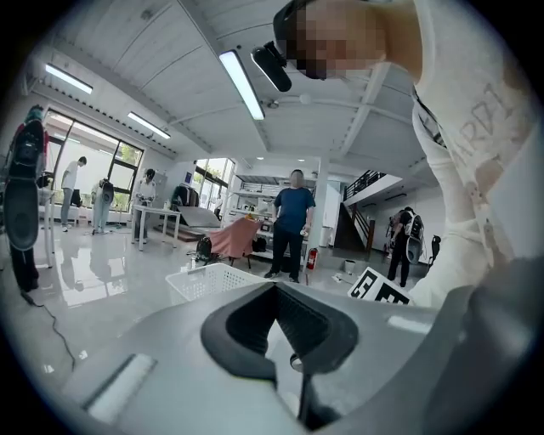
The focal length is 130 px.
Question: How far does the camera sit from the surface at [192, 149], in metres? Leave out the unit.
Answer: 3.76

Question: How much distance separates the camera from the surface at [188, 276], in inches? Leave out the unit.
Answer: 15

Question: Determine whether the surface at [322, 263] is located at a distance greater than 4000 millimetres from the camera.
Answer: no

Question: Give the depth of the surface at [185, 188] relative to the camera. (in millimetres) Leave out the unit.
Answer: 4561

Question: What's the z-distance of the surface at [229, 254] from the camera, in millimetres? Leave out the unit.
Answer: 1750

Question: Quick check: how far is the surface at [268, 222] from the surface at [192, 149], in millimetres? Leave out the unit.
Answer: 3859

